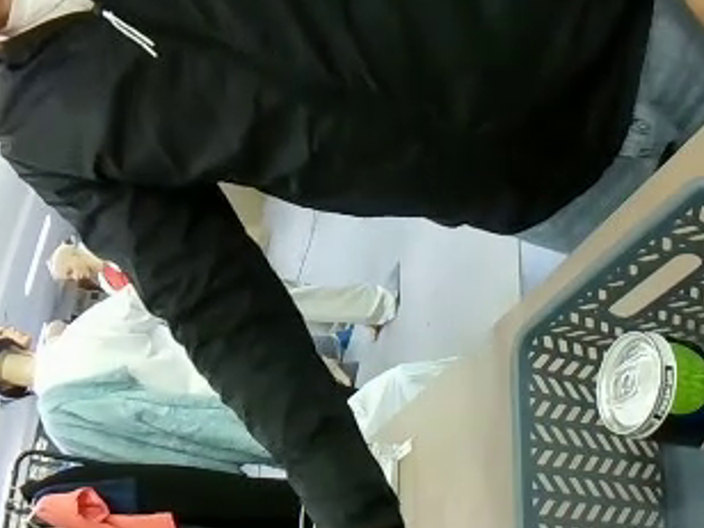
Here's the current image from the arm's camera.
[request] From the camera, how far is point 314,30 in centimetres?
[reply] Approx. 61.9 cm.
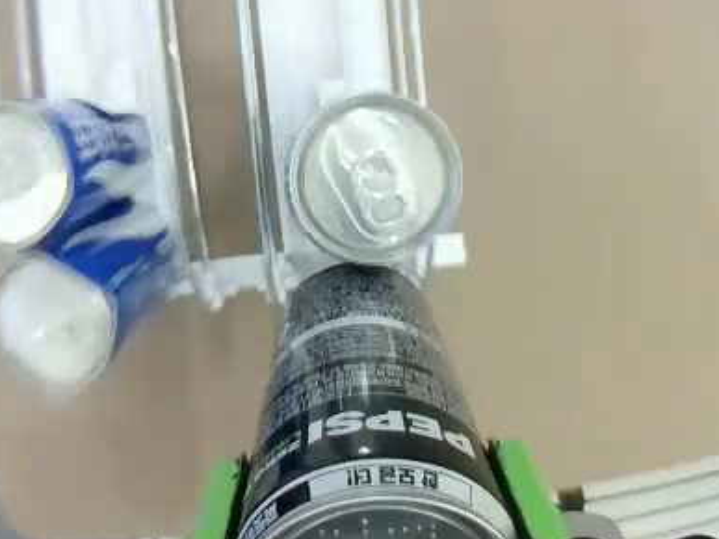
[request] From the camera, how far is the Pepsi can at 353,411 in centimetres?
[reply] Approx. 12.6 cm.
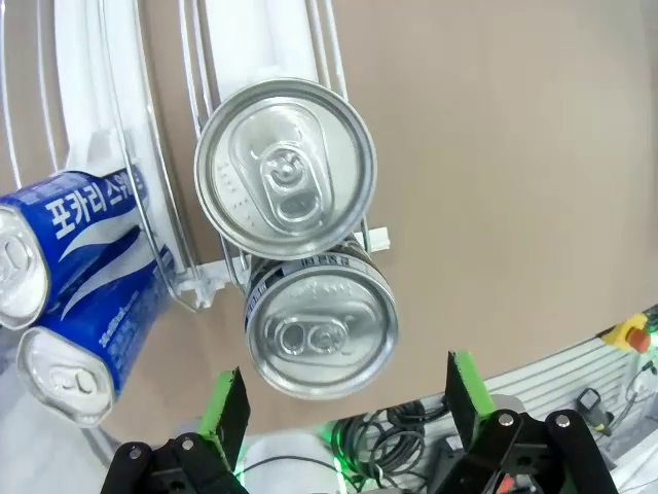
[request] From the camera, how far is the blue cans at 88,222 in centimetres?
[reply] Approx. 14.3 cm.
